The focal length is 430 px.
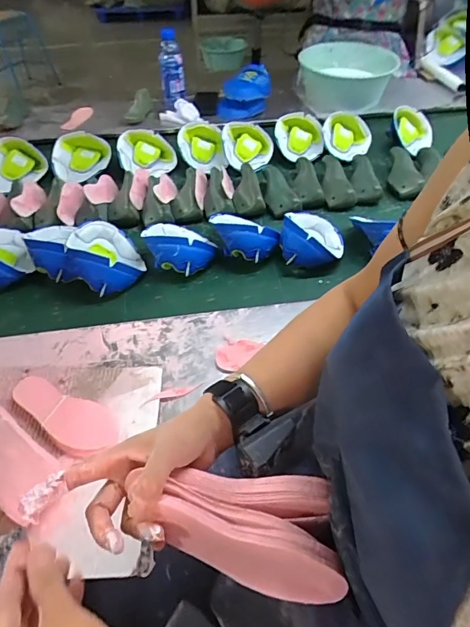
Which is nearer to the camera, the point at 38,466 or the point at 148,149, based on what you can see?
the point at 38,466

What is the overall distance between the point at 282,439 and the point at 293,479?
0.039m

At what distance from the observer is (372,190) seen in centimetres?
105.8

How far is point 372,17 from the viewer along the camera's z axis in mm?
1505

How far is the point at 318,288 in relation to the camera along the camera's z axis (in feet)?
2.769

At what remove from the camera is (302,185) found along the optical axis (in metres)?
1.068

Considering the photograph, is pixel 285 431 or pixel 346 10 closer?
pixel 285 431

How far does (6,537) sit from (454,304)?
1.481 feet

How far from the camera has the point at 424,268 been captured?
293 mm

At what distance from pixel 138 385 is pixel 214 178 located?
0.599 metres

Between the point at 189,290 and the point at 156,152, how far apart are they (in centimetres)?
57.1

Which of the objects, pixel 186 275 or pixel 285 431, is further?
pixel 186 275

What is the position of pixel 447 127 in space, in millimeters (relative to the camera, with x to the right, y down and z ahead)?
(755, -658, 1520)

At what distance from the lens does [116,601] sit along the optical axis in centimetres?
52.3

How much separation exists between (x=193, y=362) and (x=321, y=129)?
35.57 inches

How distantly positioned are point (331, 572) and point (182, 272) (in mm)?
625

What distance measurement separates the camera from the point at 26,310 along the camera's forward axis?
824 mm

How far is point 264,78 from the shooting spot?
1.361m

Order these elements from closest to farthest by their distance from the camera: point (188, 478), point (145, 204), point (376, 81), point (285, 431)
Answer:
point (188, 478)
point (285, 431)
point (145, 204)
point (376, 81)

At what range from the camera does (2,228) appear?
925 mm

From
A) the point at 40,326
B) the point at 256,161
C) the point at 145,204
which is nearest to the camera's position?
the point at 40,326

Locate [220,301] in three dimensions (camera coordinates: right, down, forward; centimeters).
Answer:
(-2.8, -2.3, 82.0)

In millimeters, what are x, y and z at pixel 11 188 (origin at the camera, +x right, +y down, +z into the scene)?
(-591, -330, 1133)
